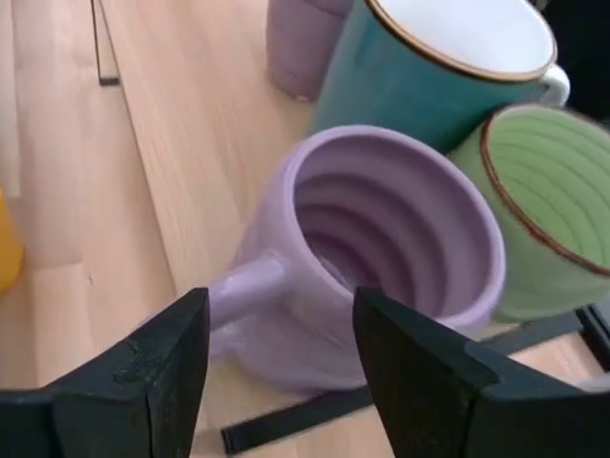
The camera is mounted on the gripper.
Would a 20 centimeters advance of the TCP along its approach vector fall short of the blue mug at pixel (441, 59)? True or false? Answer: False
what's the in-plane offset to the blue mug at pixel (441, 59) from the tool tip's line
Give it in centimetres. Number only. Use signs: + is left and up. Answer: (-6.6, 6.3)
State the distance between the gripper fingertips and the ribbed lavender mug at pixel (372, 218). Give it in centimetres. Number only. Answer: 8.8
